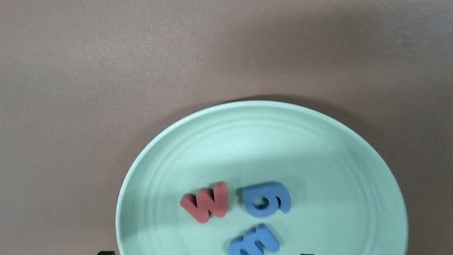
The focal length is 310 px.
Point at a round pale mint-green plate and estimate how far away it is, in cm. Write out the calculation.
Pixel: (347, 218)
Opposite edges: (116, 220), (406, 220)
Span in the image = 406 - 116 = 290 px
True span ≈ 19.5 cm
Depth = focal length × true span / span in the image = 310 × 19.5 / 290 = 20.8 cm
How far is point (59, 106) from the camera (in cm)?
22.5
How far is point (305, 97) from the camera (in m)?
0.21
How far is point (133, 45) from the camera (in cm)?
20.6
